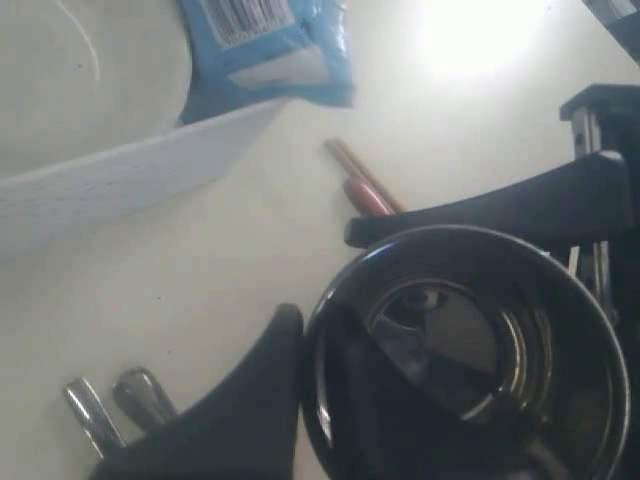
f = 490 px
Depth of the spot at x=420, y=77 from the viewer (millimetres)? No need to be exact. Leave out the unit.
430
Depth of the spot at x=513, y=280 from the viewer (millimetres)? No need to be exact. Leave out the unit.
141
Depth of the spot at x=519, y=86 from the viewer (millimetres)? No need to be exact. Leave out the unit.
505
Depth of the spot at x=126, y=21 from the viewer (millimetres)? No need to be exact. Leave out the unit.
217
Depth of the spot at x=380, y=165 from the viewer (millimetres)? No need to be exact. Leave out the unit.
358
Depth of the spot at x=210, y=82 from the viewer (millimetres)? No need to be exact. Leave out the unit.
218
Let me check the distance from the spot at x=210, y=82 to the spot at x=513, y=280. (Unit: millimetres) No need to be exact. Leave out the unit.
150
Please estimate how far the spot at x=420, y=77 lies from the spot at x=519, y=86. (Unit: millimetres) No need to be exact. Leave out the unit.
139
